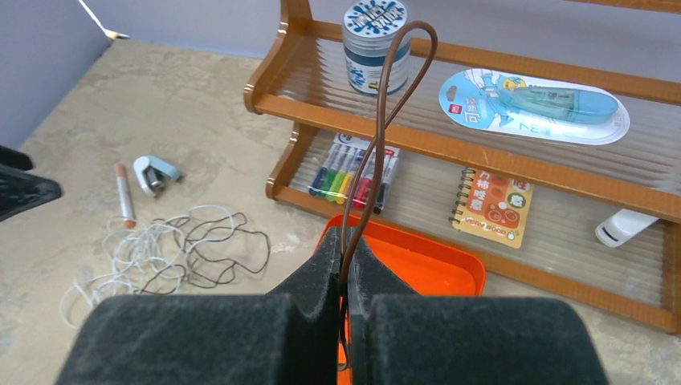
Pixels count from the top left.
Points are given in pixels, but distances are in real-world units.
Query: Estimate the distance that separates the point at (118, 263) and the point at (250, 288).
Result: 20.3 cm
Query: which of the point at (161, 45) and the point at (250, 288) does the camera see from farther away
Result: The point at (161, 45)
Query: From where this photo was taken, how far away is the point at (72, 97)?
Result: 66.3 cm
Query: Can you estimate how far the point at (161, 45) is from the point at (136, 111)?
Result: 17.6 cm
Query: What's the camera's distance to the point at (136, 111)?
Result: 62.3 cm
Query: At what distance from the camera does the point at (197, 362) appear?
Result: 3.0 cm
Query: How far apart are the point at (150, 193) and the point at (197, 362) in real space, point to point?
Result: 55.9 cm
